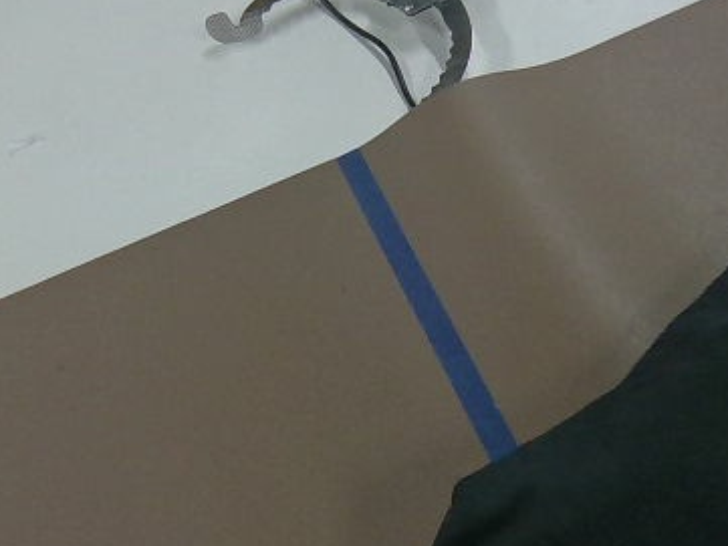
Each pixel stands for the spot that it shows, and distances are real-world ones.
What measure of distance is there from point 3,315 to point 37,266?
149mm

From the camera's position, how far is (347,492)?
300 millimetres

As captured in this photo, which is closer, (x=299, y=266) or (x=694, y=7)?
(x=299, y=266)

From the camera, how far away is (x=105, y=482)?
32.0 centimetres

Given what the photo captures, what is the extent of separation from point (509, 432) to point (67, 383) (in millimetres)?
160

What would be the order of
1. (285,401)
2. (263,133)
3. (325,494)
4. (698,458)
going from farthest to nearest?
(263,133) > (285,401) > (325,494) > (698,458)

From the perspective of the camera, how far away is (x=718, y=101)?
35.5 centimetres

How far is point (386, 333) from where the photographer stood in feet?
1.08

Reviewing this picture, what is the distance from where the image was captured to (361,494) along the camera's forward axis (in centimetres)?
29.9

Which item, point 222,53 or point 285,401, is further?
point 222,53

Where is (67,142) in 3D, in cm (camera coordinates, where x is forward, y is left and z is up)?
(55.8, 17.1, 7.6)

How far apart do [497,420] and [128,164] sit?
1.031 feet

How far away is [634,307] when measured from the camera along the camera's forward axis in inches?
12.37

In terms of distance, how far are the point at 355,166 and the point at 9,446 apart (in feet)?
0.53

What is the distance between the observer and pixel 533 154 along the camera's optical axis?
357 mm

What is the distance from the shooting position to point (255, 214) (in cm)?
36.9

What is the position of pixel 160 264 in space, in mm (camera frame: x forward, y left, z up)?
(365, 77, 3)

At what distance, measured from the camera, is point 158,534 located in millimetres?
306

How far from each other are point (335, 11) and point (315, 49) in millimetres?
31

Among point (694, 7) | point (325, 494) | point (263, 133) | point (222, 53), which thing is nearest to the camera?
point (325, 494)

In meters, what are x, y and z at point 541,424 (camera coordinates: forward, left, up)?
(0.298, -0.057, -0.049)

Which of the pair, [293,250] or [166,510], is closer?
[166,510]
